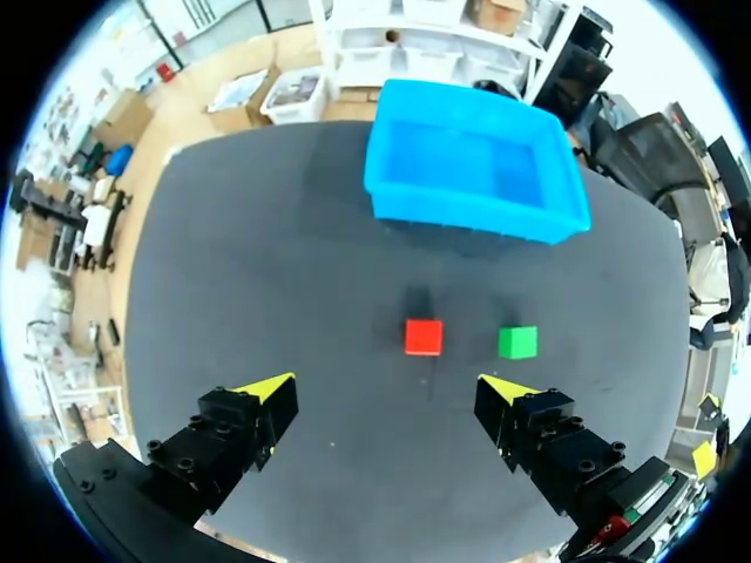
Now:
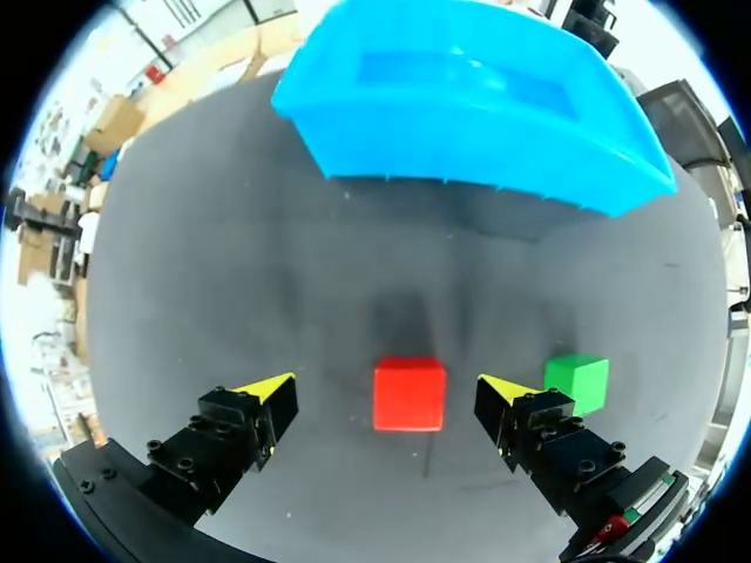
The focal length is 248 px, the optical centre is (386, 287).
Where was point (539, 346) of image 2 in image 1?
[494, 320]
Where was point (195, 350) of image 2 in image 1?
[278, 319]
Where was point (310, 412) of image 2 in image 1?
[362, 354]
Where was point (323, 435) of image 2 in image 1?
[368, 370]
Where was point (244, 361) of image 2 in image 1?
[319, 325]
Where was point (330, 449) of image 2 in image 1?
[372, 380]
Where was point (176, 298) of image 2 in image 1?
[262, 284]
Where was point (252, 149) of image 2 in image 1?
[320, 188]
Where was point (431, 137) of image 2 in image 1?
[438, 206]
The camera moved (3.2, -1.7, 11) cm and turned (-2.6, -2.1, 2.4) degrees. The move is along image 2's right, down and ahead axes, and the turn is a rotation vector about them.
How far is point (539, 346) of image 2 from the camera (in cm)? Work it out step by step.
Match in image 1: (494, 320)
Lens distortion: too large to triangulate
Depth by eye ≈ 12.3 cm
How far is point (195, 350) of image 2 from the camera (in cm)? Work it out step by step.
Match in image 1: (278, 319)
Lens distortion: too large to triangulate
Depth by eye ≈ 12.9 cm
